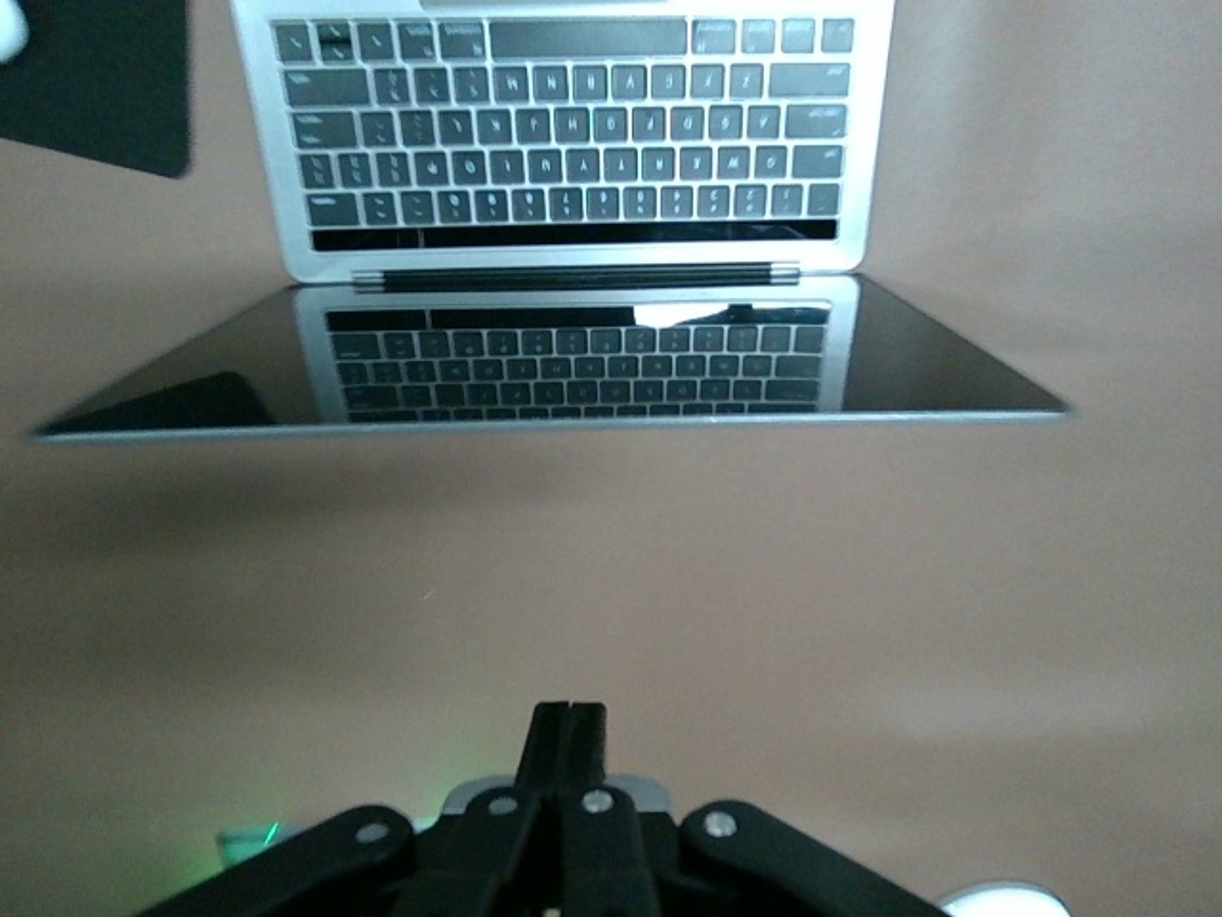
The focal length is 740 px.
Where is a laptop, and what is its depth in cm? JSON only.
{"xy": [489, 148], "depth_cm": 36.5}
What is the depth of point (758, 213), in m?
0.383
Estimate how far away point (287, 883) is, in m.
0.098
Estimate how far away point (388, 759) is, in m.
0.537
